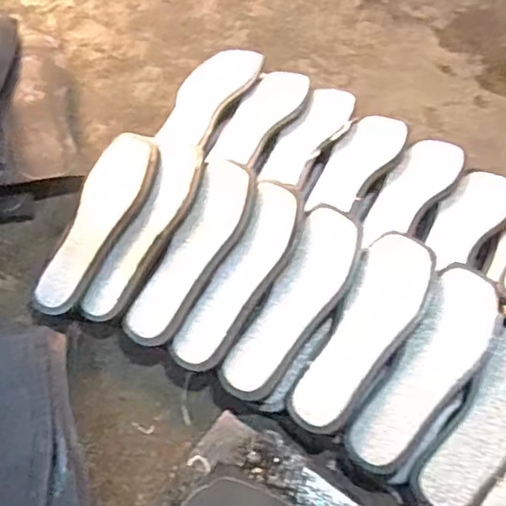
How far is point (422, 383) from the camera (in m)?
0.562
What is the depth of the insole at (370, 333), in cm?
58.4
